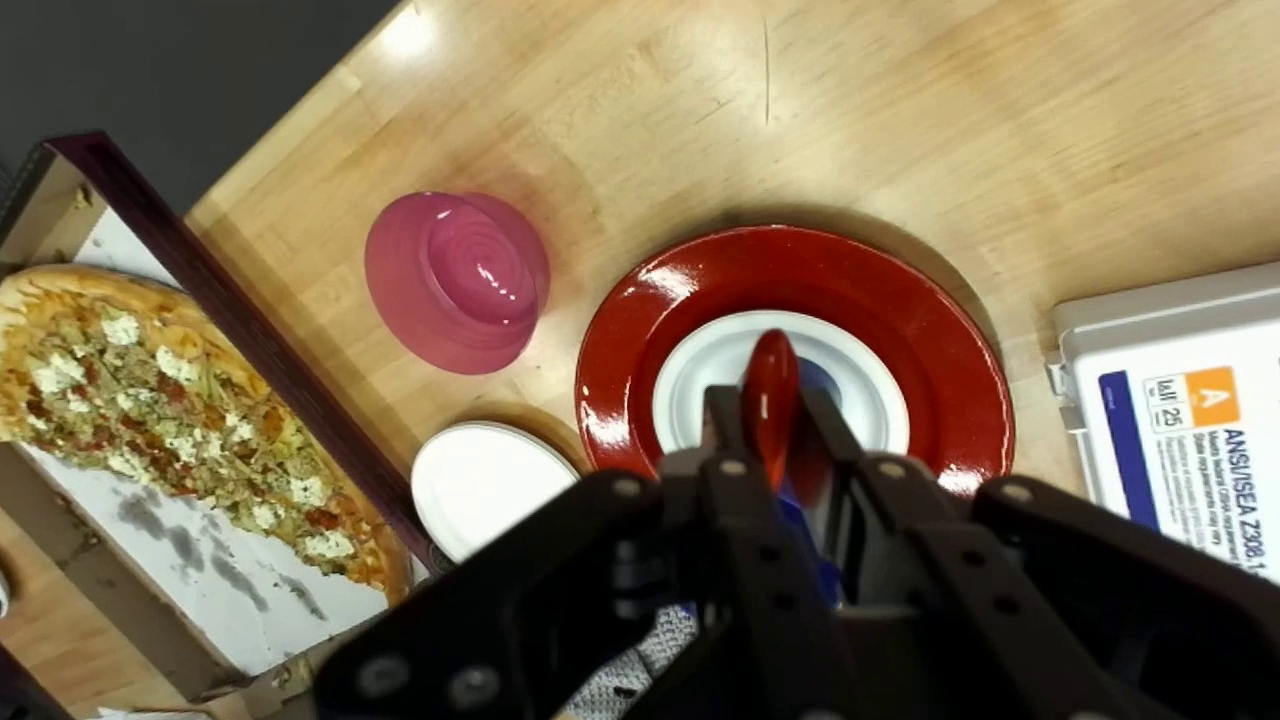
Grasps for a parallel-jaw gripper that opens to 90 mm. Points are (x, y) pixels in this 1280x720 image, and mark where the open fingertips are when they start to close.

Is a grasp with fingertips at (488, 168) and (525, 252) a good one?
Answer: No

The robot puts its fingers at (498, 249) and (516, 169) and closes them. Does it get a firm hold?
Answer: Yes

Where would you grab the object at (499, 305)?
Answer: [[465, 266], [534, 360]]

